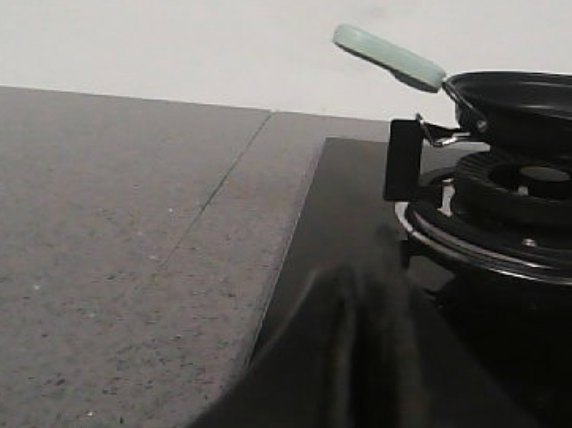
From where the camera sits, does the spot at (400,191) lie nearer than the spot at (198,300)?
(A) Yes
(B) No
(B) No
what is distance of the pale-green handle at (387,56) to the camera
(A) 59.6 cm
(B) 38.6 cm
(B) 38.6 cm
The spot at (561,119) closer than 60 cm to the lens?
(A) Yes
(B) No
(A) Yes
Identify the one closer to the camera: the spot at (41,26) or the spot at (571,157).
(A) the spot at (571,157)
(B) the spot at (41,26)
(A) the spot at (571,157)
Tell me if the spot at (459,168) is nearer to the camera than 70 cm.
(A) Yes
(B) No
(A) Yes
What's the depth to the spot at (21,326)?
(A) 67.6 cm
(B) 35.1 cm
(B) 35.1 cm
